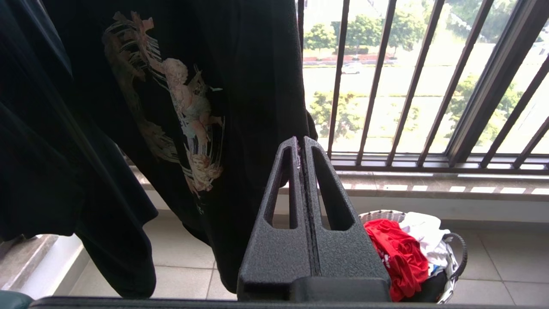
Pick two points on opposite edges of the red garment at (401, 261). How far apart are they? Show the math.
Physical size ≈ 23.6 cm
Endpoints: (386, 219), (414, 293)
Size in pixels = sqrt((414 - 386)^2 + (293 - 219)^2) = 79 px
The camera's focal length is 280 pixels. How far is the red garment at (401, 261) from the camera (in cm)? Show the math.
Depth = focal length * physical size / size in pixels = 280 * 23.6 / 79 = 83.6 cm
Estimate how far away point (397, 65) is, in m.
0.895
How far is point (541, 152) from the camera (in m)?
1.108
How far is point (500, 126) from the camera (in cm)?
103.4
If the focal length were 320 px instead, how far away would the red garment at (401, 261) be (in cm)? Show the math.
Depth = focal length * physical size / size in pixels = 320 * 23.6 / 79 = 95.6 cm
